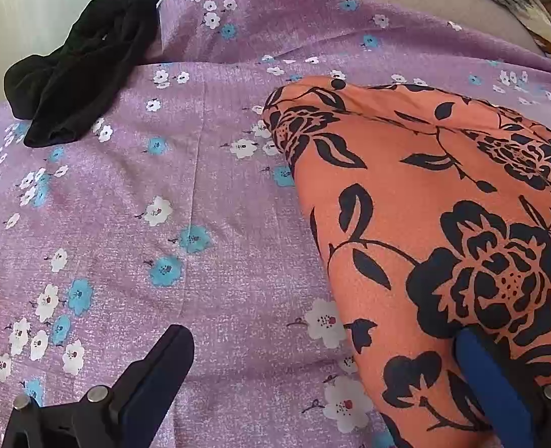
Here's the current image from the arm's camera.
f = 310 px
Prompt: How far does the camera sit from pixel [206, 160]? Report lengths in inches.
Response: The range from the camera to pixel [206, 160] is 9.8 inches.

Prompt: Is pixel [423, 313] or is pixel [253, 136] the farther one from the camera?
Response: In terms of distance to the camera, between pixel [423, 313] and pixel [253, 136] the larger belongs to pixel [253, 136].

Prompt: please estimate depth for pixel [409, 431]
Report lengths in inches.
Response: In camera coordinates, pixel [409, 431] has a depth of 3.0 inches.

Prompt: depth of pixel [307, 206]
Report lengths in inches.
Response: Along the camera's viewing axis, pixel [307, 206] is 6.0 inches out.

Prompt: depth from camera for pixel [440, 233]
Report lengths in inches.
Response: The range from the camera to pixel [440, 233] is 4.3 inches.

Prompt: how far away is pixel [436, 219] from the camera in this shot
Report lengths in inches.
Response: The estimated depth of pixel [436, 219] from the camera is 4.5 inches.

